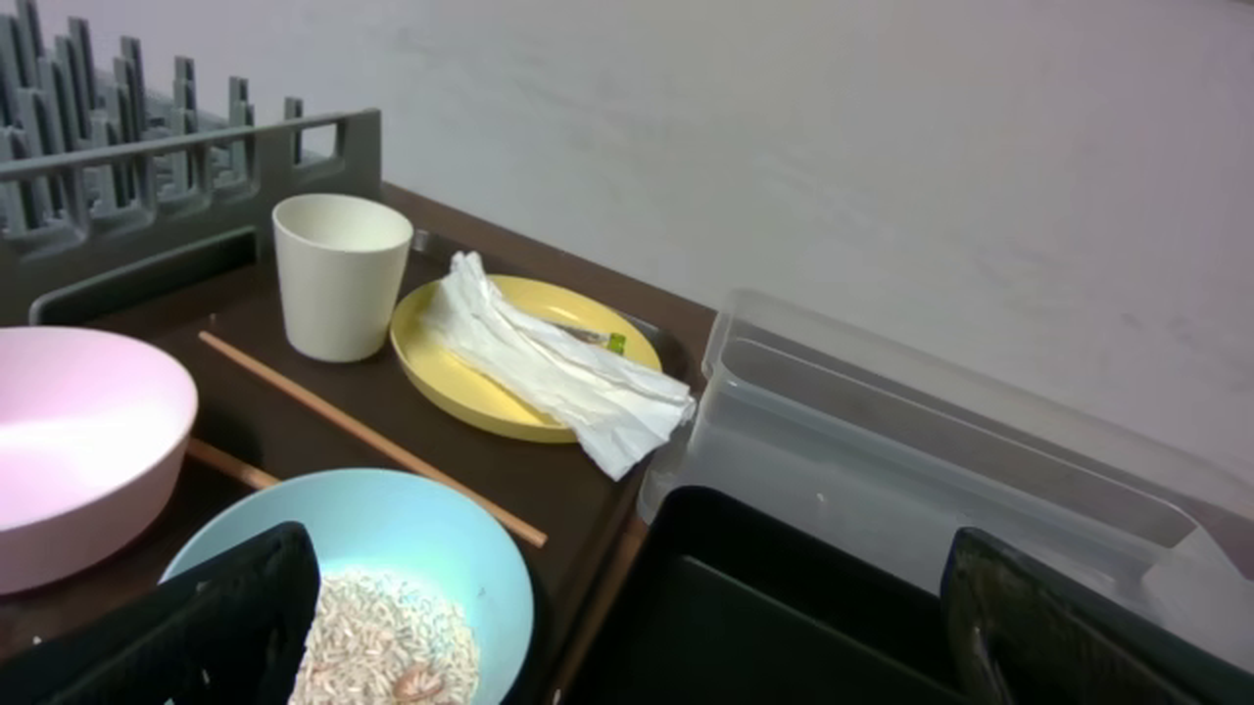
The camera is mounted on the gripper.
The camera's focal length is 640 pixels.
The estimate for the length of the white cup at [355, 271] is 3.9 inches.
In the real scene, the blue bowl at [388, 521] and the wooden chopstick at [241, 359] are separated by 6.7 inches, point to point.
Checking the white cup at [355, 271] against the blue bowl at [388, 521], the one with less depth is the blue bowl.
